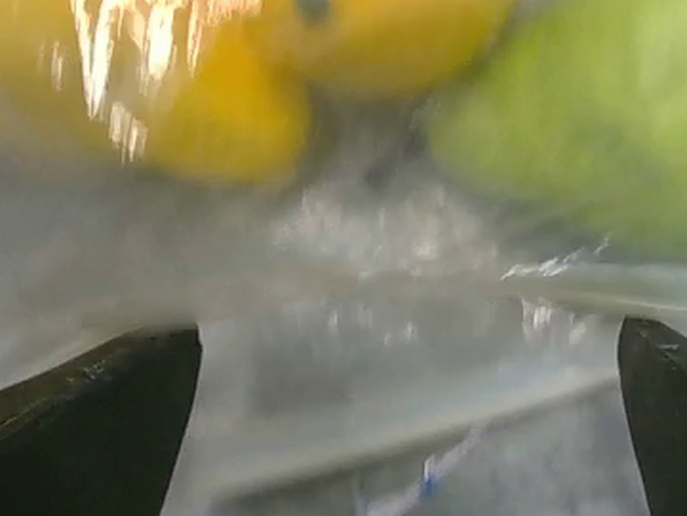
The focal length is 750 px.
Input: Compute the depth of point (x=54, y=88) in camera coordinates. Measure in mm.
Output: Maybe 145 mm.
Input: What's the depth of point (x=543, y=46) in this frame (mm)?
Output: It's about 148 mm away.
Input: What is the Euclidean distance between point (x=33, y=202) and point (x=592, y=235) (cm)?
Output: Close to 13.2 cm.
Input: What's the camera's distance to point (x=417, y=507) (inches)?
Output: About 6.9 in from the camera.
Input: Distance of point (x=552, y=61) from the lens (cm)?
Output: Its depth is about 14.6 cm.
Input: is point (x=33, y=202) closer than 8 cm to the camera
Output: nope
